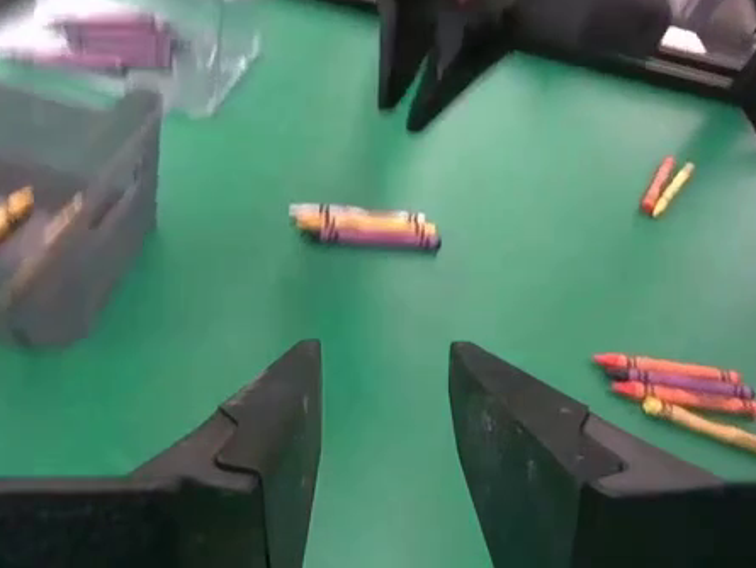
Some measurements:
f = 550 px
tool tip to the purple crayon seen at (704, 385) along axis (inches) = 7.2
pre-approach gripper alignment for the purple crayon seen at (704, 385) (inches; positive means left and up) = [-8.1, -4.7]
